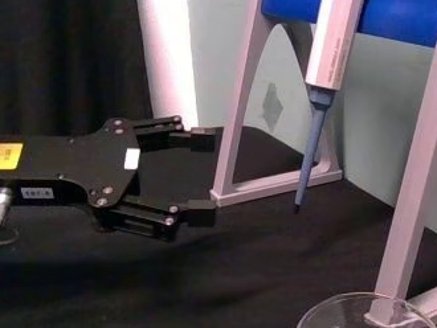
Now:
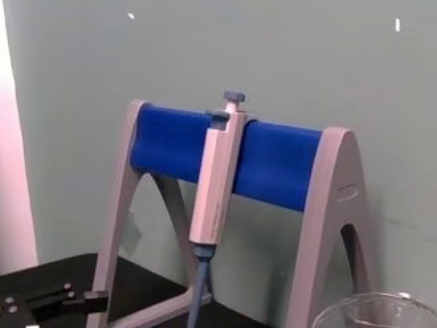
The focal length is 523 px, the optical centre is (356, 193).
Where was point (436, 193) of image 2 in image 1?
out of view
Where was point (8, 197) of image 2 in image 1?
[174, 70]
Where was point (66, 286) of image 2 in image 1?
[176, 118]
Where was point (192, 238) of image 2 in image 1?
[308, 80]
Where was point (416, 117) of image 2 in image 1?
out of view
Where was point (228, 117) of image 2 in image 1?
out of view
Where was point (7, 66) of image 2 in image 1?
out of view
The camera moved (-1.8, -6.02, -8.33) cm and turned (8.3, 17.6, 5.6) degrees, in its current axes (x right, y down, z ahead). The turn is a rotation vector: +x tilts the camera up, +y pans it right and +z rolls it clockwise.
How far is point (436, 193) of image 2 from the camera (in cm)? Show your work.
Match in image 1: out of view, so can't triangulate
Depth by eye ≈ 48.0 cm
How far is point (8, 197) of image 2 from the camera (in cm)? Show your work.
Match in image 1: (174, 70)
Lens distortion: too large to triangulate
Depth by eye ≈ 97.9 cm
